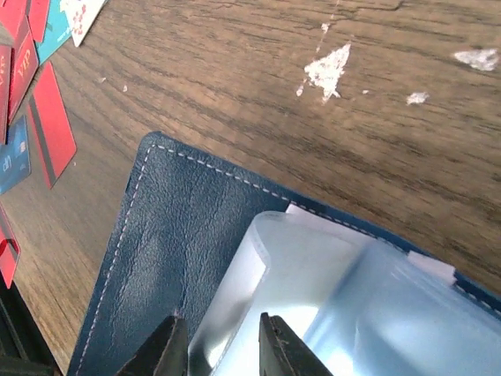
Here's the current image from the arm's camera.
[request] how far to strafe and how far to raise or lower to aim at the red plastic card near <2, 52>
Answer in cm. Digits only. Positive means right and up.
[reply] (-21.2, 7.2)
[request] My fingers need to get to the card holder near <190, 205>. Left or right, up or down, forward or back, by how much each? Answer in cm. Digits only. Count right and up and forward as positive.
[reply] (-1.0, 2.9, 2.5)
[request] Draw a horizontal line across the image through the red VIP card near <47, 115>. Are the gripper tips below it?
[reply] yes
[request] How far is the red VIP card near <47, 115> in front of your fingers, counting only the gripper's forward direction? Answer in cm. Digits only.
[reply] 20.2
